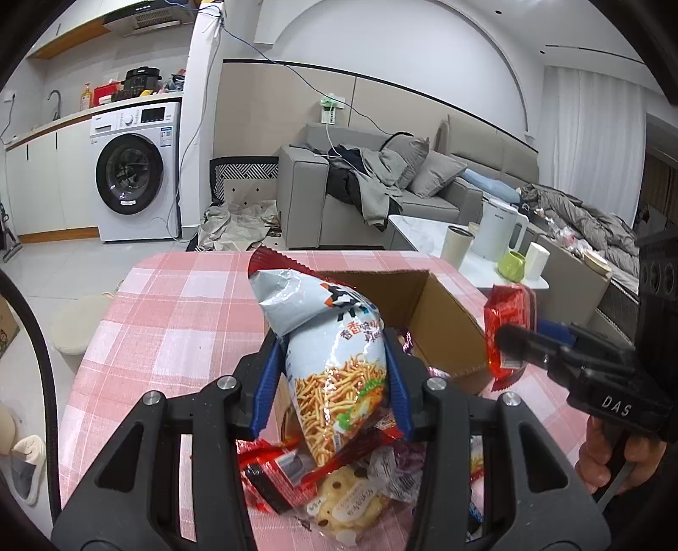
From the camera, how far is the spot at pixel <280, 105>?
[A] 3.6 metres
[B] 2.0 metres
[B]
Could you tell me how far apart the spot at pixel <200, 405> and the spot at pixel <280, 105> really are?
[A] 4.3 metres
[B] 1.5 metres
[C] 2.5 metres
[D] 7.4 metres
[C]
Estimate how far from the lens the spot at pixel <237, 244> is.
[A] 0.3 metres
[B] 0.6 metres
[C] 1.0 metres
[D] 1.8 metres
[D]
